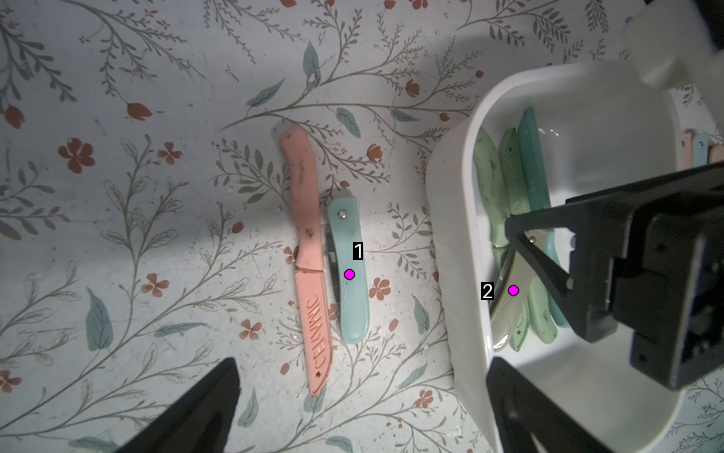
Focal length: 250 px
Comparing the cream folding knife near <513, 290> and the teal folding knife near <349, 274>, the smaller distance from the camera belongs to the teal folding knife.
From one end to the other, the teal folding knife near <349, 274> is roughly 4 inches.
